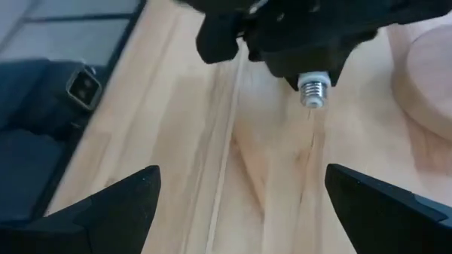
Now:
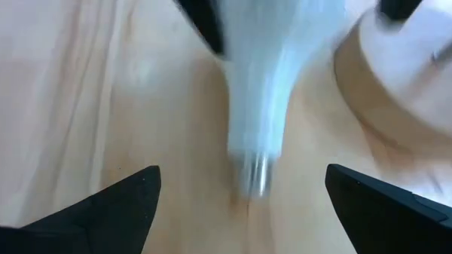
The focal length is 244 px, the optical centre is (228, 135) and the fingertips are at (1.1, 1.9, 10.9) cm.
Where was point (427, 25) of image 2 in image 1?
out of view
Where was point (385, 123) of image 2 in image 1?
[426, 120]
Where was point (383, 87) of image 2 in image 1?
[421, 95]
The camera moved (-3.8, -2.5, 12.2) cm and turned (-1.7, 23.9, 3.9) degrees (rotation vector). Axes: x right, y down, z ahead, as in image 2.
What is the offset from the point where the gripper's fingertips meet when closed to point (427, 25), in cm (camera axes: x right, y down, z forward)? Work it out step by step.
Same point in image 1: out of view, so can't triangulate
Depth by eye ≈ 21.2 cm
Right of the camera ≈ 17.5 cm
Down from the camera ≈ -9.7 cm
Offset = (right, down, depth) − fingertips = (17.5, -9.7, 21.2) − (1.1, 1.9, 10.9) = (16.4, -11.6, 10.3) cm
If I closed now, would that point be between the fingertips? no
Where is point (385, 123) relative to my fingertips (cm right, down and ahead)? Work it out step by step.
Same point in image 1: (426, 120)
Lens distortion: small
With the camera's turn undone = (426, 120) rotated by (1.7, -23.9, -3.9) degrees = (293, 108)
Disparity in x = 293 − 385 = -92 px
Pixels from centre = 293 − 228 = 65 px
Depth = (focal length × move right − pixels from centre × move ahead) ÷ disparity = (244 × (-3.8) − 65 × 12.2) ÷ (-92) = (-927.2 − 793) ÷ (-92) = -1720.2 ÷ (-92) = 18.7 cm
Right of the camera ≈ 12.2 cm
Down from the camera ≈ -0.9 cm
Offset = (right, down, depth) − fingertips = (12.2, -0.9, 18.7) − (1.1, 1.9, 10.9) = (11.1, -2.8, 7.8) cm
If I closed now, would that point be between the fingertips? no
